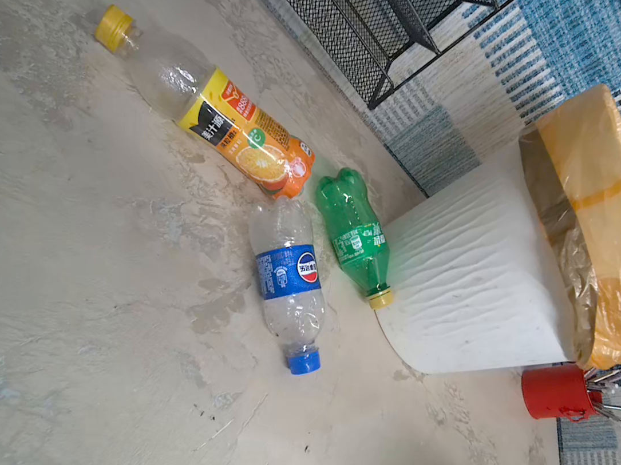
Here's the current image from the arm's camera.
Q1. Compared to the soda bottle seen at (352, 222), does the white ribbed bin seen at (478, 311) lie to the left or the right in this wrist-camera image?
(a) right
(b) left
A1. a

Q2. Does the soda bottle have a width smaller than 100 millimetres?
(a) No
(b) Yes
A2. b

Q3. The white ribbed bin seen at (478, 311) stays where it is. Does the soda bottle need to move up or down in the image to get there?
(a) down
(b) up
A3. a

